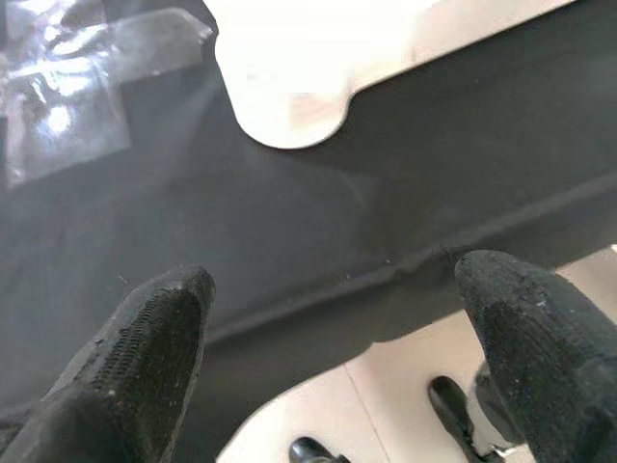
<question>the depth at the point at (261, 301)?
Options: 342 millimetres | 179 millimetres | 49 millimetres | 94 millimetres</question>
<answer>179 millimetres</answer>
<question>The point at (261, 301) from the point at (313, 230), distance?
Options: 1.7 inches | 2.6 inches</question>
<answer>1.7 inches</answer>
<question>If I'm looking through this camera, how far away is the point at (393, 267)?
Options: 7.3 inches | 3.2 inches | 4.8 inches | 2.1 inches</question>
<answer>7.3 inches</answer>
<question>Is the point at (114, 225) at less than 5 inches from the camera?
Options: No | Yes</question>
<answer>No</answer>
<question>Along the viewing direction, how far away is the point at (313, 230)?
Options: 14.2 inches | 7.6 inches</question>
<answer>7.6 inches</answer>
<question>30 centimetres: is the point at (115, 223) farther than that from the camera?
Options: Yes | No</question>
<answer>No</answer>
